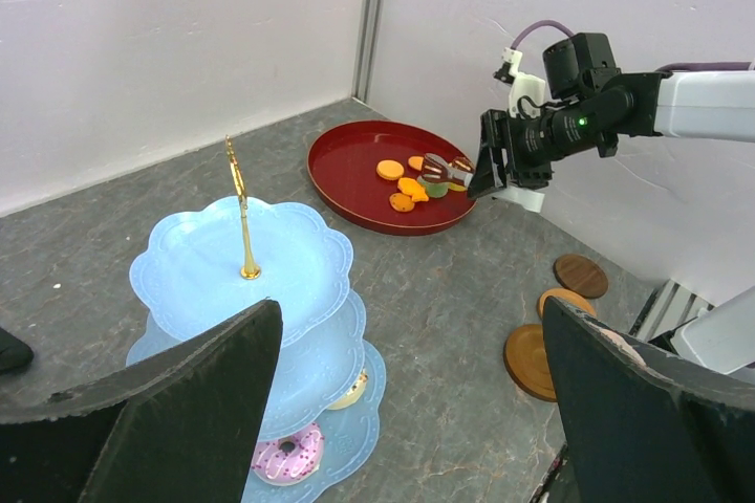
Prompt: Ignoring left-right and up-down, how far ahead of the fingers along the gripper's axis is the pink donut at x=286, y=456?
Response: Approx. 39 mm.

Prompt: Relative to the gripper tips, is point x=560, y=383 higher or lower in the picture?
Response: In the picture, point x=560, y=383 appears lower than the gripper tips.

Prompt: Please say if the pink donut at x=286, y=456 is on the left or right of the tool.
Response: Left for the pink donut at x=286, y=456.

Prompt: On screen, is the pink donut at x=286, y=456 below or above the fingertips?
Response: In the shot, the pink donut at x=286, y=456 is below the fingertips.

